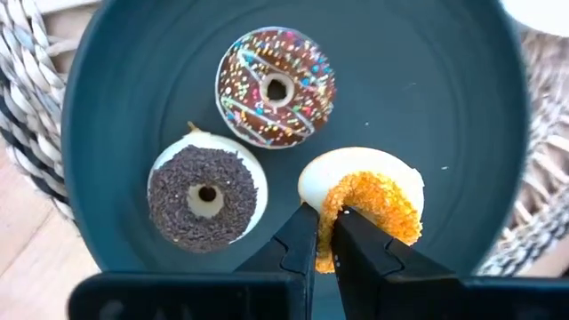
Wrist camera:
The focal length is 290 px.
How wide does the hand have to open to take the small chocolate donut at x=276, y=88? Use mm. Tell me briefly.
Something like 47 millimeters.

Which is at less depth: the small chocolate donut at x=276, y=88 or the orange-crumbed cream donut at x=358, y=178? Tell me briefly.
The orange-crumbed cream donut, I think.

